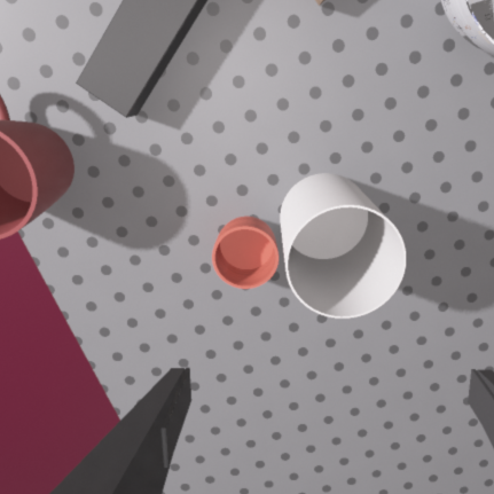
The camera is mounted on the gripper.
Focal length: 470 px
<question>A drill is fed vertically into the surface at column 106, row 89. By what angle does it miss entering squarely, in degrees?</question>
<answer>~0°.</answer>
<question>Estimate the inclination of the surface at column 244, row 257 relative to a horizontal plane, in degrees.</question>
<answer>~0°.</answer>
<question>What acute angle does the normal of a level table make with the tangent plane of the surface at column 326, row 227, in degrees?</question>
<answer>~90°.</answer>
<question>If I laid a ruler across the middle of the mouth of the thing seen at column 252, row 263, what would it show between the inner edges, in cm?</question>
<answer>~5.2 cm.</answer>
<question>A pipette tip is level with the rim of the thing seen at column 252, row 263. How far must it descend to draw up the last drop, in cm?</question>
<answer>~3.6 cm.</answer>
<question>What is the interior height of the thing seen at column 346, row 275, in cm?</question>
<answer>~11.8 cm.</answer>
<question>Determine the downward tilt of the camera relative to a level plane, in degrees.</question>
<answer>~71°.</answer>
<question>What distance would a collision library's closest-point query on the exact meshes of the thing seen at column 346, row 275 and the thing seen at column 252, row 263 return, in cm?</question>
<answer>~0.7 cm.</answer>
